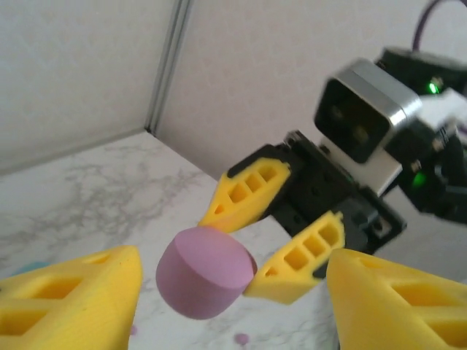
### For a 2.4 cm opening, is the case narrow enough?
no

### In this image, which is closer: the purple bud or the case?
The case is the nearer one.

